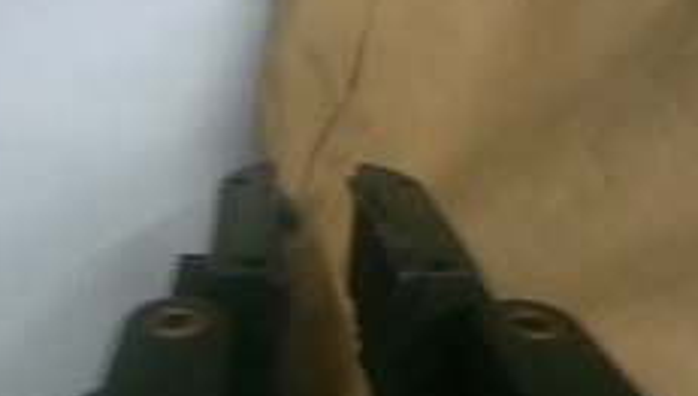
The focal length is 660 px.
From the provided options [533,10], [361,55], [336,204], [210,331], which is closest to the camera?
[210,331]

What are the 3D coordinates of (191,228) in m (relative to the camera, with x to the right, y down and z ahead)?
(-0.033, 0.006, 0.132)

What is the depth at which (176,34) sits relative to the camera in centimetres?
15.2

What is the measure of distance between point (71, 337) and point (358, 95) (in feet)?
0.235

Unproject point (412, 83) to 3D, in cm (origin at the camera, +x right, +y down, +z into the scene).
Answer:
(1.2, -2.3, 13.2)

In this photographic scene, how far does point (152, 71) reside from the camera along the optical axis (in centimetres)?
14.7

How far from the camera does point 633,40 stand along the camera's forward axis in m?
0.143

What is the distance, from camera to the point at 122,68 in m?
0.147

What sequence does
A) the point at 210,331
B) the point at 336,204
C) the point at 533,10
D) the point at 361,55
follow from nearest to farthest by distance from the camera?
1. the point at 210,331
2. the point at 336,204
3. the point at 361,55
4. the point at 533,10

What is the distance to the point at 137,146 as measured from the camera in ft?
0.454

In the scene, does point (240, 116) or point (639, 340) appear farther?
point (240, 116)

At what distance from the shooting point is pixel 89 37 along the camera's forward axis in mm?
149

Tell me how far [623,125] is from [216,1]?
0.094 meters

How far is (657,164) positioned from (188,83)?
0.095m

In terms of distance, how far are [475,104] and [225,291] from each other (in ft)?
0.252

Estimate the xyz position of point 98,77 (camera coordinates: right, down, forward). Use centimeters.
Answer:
(-5.8, -2.8, 14.5)

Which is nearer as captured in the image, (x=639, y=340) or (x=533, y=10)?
(x=639, y=340)

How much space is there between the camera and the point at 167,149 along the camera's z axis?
139 millimetres

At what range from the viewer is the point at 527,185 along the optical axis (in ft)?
0.390

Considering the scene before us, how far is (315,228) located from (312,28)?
4.3cm

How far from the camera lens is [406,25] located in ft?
0.460

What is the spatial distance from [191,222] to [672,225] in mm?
86

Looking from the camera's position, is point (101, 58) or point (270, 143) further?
point (101, 58)
